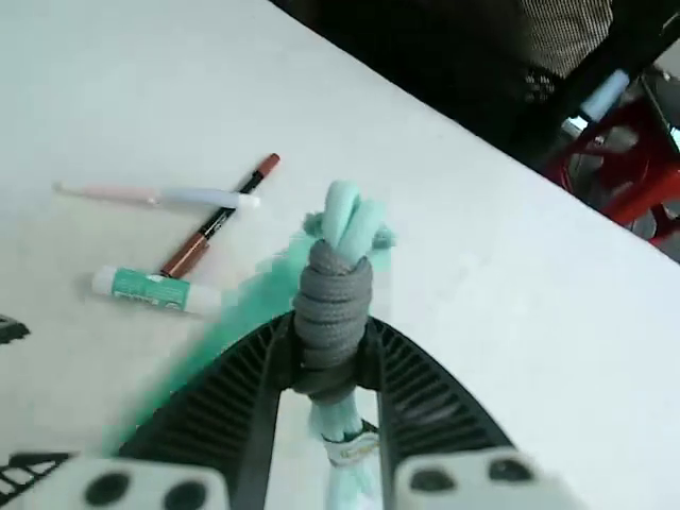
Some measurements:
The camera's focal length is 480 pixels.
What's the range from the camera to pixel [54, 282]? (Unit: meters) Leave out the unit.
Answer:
0.334
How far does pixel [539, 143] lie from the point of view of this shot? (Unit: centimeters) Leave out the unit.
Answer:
63.8
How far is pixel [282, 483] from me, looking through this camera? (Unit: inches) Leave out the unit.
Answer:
12.1
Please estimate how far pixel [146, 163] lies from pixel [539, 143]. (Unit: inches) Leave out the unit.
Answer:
19.4
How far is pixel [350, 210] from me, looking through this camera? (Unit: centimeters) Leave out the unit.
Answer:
12.5
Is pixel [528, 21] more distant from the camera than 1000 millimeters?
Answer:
No.
